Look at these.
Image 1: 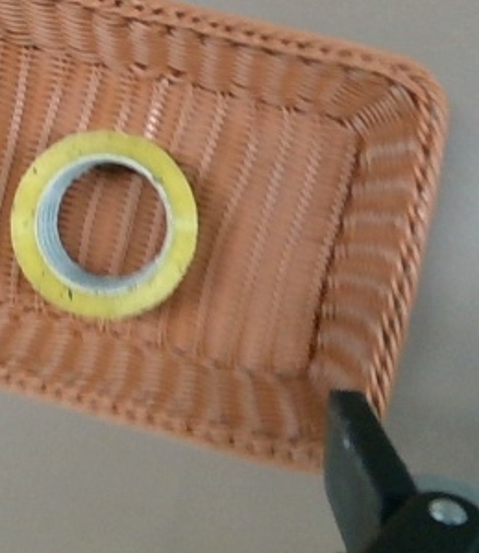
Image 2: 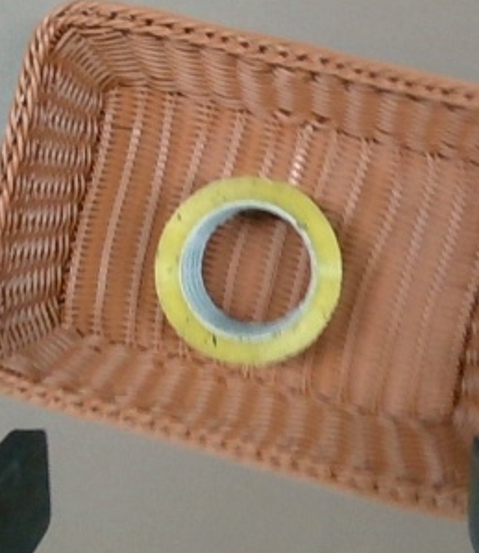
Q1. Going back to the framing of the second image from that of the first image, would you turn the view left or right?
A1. Left.

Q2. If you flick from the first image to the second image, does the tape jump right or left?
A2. Right.

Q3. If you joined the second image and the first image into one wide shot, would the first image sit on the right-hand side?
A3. Yes.

